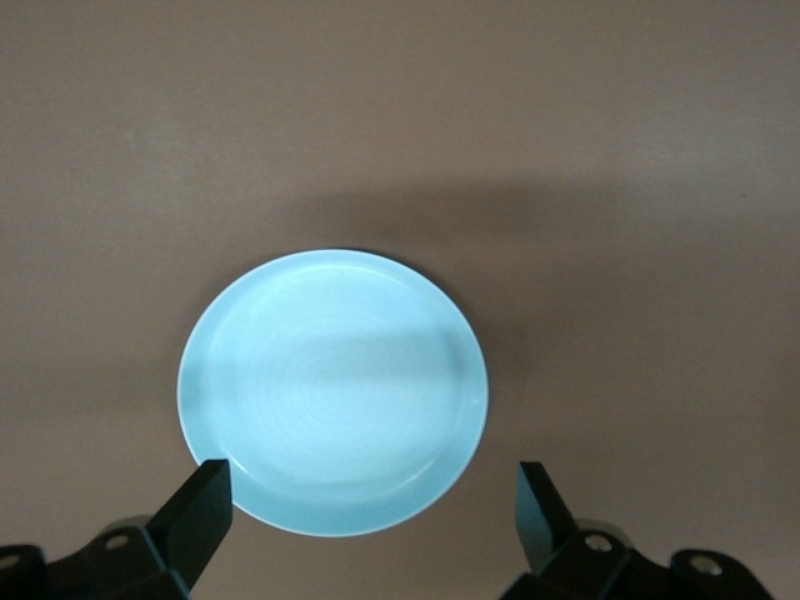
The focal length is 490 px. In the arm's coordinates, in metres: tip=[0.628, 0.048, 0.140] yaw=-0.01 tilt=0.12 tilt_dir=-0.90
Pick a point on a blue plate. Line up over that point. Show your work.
Blue plate: pixel (331, 375)
Spot straight below the gripper: (370, 363)
Error right in the image ≈ -0.024 m
Error up in the image ≈ -0.008 m
Image right, in the arm's axes = (cos(yaw), sin(yaw)) = (cos(-0.01), sin(-0.01)) = (1.000, -0.010)
Image up, in the arm's axes = (-sin(yaw), cos(yaw)) = (0.010, 1.000)
Move = error right * image right + error up * image up = -0.024 * (1.000, -0.010) + (-0.008) * (0.010, 1.000) = (-0.024, -0.008) m
Goal = tip + move = (0.628, 0.048) + (-0.024, -0.008) = (0.604, 0.040) m
Distance to move = sqrt((-0.024)^2 + (-0.008)^2) = 0.025 m
Lined up before moving (within 0.02 m)? 0.025 >= 0.02, so no
